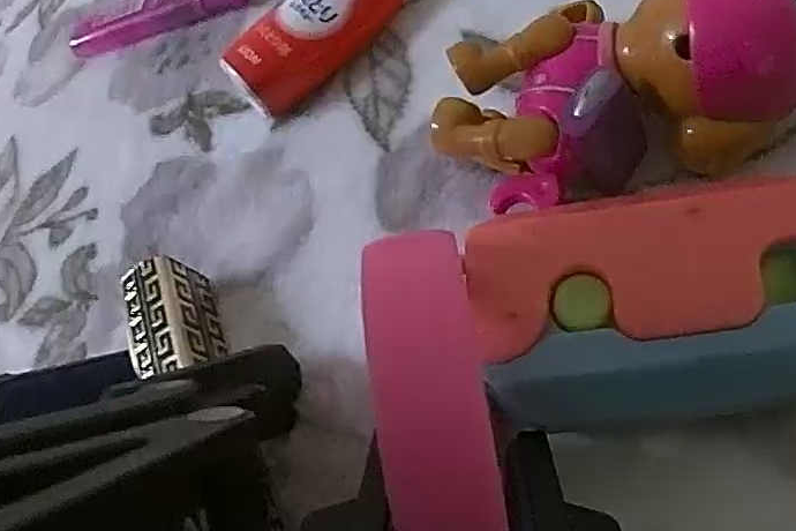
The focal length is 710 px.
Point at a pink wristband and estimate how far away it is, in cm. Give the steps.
Pixel: (434, 421)
Edges: (375, 429), (491, 409)
Size in pixels = √((491 − 375)² + (429 − 409)²) = 118 px
Actual size ≈ 1.6 cm
Depth = focal length × actual size / size in pixels = 710 × 1.6 / 118 = 9.6 cm
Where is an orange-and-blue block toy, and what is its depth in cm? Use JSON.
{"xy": [659, 318], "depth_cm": 11.5}
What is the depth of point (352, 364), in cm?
15.3
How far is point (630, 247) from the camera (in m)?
0.121
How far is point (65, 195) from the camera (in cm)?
21.3
